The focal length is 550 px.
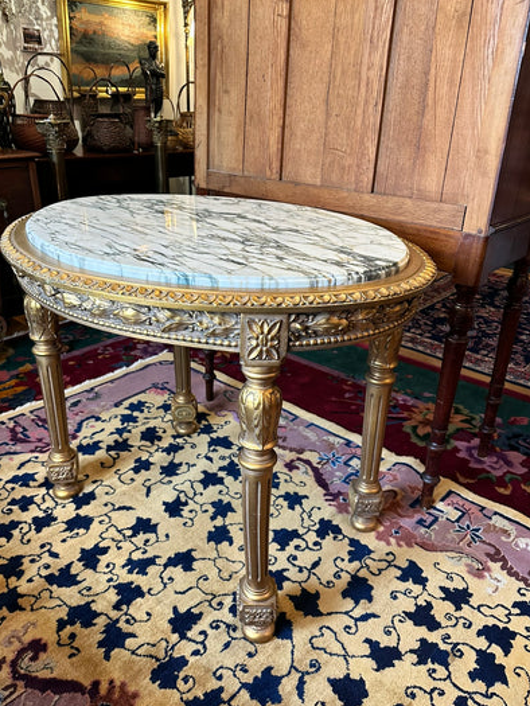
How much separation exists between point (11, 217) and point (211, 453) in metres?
1.67

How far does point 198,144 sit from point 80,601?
159 centimetres

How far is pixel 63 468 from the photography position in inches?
72.9

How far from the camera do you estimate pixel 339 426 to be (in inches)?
94.1

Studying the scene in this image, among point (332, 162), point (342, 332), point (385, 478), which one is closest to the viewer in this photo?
point (342, 332)

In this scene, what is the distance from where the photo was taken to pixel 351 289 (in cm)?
115

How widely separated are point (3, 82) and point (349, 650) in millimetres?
3205

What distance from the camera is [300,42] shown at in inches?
66.4

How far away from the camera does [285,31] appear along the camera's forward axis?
1.70 meters

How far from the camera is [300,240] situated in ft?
4.55

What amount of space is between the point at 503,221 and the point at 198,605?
1.34 m

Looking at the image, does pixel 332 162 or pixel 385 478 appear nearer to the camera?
pixel 332 162

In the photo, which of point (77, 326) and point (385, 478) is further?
point (77, 326)

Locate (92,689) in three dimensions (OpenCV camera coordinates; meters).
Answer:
(-0.40, 0.77, 1.27)

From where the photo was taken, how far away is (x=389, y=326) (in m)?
1.27

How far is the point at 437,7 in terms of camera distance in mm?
1401

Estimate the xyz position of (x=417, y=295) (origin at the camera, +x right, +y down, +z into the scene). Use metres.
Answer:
(0.35, -0.13, 1.29)

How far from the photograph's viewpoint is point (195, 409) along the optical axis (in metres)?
2.28

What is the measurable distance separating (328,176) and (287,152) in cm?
18

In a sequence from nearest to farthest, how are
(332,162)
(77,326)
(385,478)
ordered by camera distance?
(332,162)
(385,478)
(77,326)

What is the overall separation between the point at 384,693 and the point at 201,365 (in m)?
1.86

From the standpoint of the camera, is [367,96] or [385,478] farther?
[385,478]

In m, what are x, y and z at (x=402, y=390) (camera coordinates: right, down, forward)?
(0.69, 0.19, 2.77)
